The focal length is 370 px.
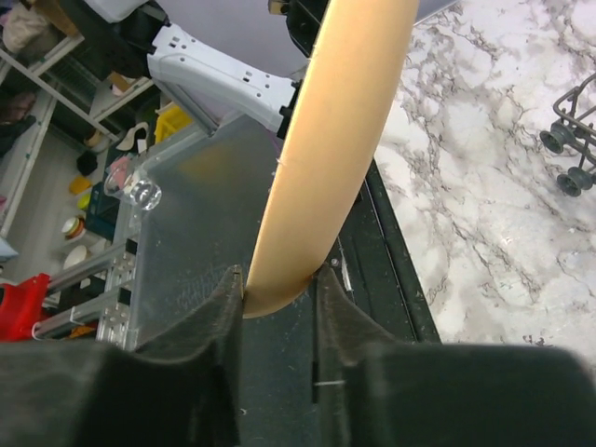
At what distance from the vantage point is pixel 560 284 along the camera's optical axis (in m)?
0.38

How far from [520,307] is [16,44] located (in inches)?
99.81

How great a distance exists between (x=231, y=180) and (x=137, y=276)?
0.28 metres

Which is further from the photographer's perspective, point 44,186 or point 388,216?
point 44,186

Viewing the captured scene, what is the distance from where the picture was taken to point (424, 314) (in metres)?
0.44

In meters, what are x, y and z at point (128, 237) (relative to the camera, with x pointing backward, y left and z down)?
(-0.807, 0.382, 0.026)

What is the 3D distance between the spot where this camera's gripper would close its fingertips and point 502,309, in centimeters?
34.8

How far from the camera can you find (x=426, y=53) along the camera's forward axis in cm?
63.6

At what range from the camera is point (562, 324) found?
368mm

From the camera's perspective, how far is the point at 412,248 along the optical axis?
19.09 inches

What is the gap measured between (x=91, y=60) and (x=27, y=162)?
920mm

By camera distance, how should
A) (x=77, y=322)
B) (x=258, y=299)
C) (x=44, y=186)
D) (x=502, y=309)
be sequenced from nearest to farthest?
1. (x=258, y=299)
2. (x=502, y=309)
3. (x=77, y=322)
4. (x=44, y=186)

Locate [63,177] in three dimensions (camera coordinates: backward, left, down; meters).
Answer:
(-2.761, 1.813, -0.373)

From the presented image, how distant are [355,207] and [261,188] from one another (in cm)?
20.0

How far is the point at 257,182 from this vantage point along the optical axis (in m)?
0.69

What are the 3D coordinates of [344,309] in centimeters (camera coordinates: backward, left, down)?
(-9.7, -1.1, 2.2)

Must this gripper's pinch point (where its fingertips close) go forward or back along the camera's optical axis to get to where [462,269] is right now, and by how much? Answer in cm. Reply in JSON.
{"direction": "forward", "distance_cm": 29.1}

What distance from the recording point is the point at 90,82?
2563 mm

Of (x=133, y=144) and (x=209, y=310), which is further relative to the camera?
(x=133, y=144)

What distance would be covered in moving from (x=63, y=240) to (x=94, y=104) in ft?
3.11

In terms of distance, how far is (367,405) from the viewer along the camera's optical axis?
0.04 metres

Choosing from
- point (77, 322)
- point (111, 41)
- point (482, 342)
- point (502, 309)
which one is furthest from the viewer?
point (77, 322)

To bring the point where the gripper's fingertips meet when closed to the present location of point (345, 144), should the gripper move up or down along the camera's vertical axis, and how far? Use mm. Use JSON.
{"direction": "up", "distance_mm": 42}

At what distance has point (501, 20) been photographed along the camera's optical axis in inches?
23.13

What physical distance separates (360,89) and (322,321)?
0.06 m

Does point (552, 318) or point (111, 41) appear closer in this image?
point (552, 318)

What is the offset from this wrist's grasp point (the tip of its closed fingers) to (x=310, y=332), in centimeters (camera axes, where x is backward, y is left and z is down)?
(-34.9, -1.9, 12.6)
